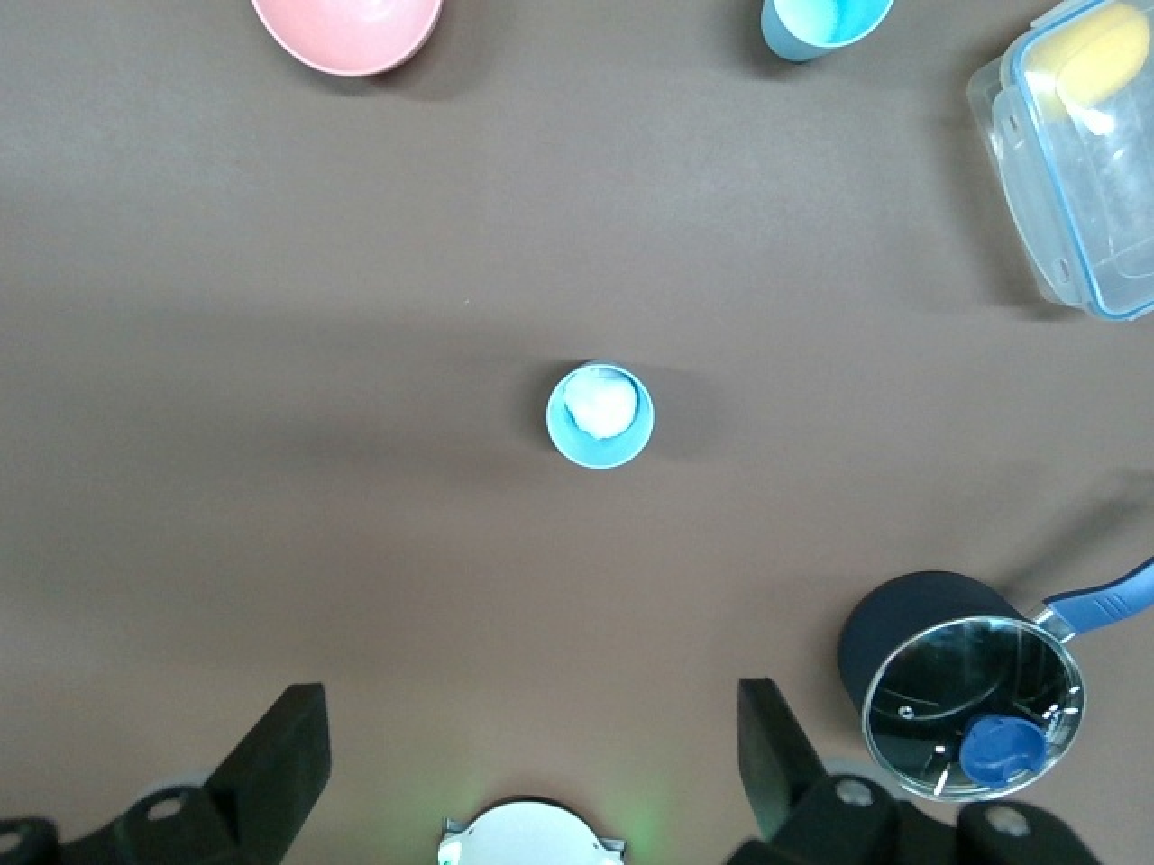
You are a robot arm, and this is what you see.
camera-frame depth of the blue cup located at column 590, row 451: 21.8 inches
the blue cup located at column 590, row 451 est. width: 3.3 inches
